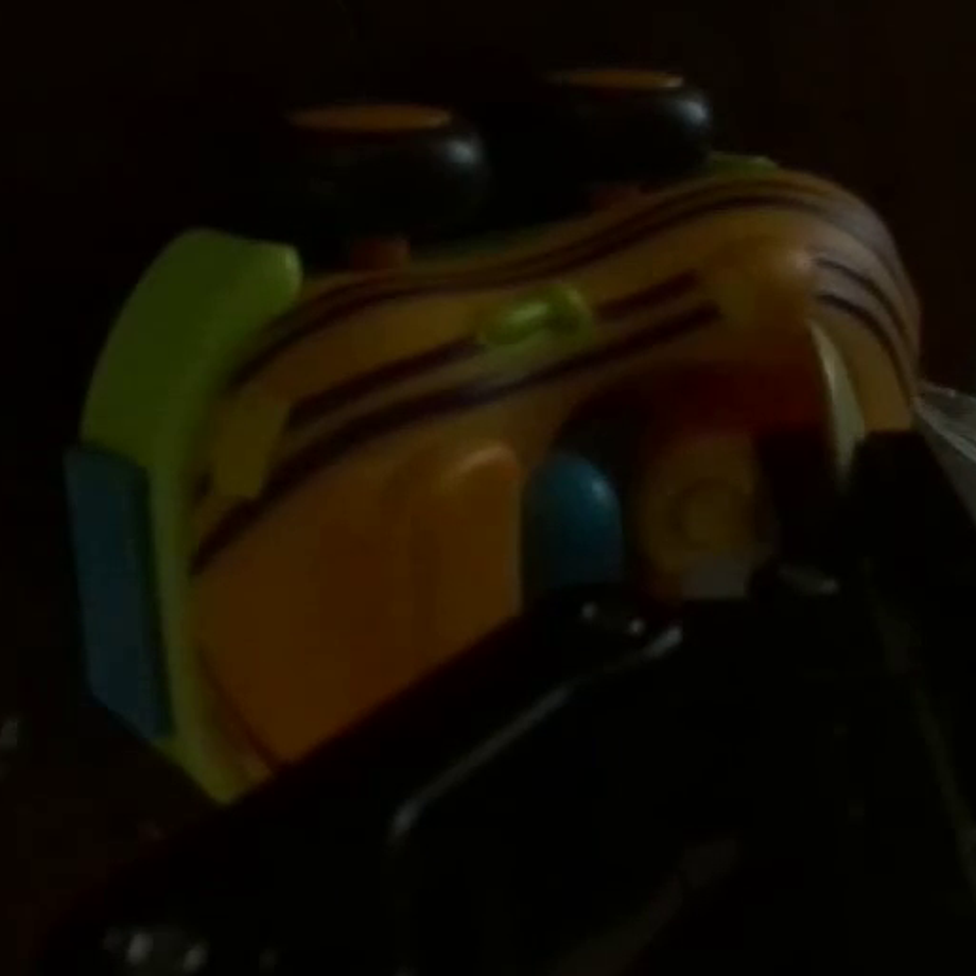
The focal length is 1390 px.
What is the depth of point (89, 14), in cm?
16.8
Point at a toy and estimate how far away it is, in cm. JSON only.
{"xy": [435, 430], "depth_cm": 14.3}
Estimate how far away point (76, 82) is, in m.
0.17
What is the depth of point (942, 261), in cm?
29.9
